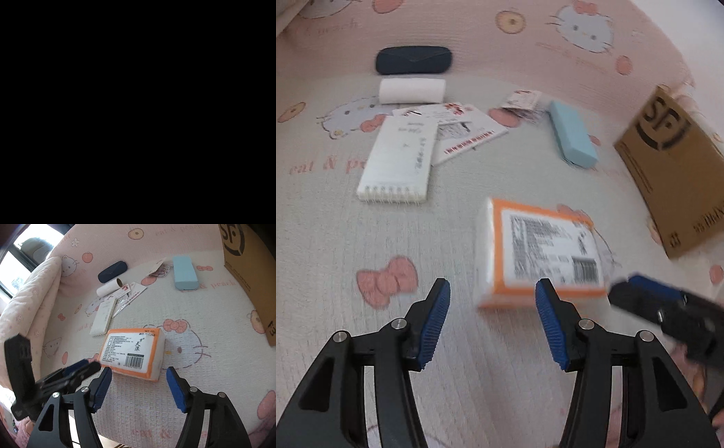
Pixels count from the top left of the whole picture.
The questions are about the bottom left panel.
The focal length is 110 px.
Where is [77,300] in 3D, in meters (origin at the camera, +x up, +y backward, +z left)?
(0.249, -0.543, 0.382)

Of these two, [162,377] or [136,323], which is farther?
[136,323]

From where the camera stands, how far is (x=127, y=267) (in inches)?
16.02

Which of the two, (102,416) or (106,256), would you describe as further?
(106,256)

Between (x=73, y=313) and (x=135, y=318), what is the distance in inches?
16.82

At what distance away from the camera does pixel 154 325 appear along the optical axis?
8.83 inches

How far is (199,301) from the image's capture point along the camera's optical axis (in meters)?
0.197

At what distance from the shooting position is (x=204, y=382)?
134 millimetres

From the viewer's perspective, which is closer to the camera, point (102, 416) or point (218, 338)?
point (218, 338)

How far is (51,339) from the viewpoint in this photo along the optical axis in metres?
0.444

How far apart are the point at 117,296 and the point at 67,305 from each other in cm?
42.0

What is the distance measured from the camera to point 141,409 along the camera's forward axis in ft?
0.520

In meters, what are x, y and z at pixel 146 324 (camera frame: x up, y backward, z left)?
(0.036, -0.236, -0.017)

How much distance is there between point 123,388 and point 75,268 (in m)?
0.645

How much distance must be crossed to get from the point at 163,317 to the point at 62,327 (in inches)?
22.05

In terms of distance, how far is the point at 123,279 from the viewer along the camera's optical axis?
1.269 feet

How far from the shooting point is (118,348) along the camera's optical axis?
174 millimetres
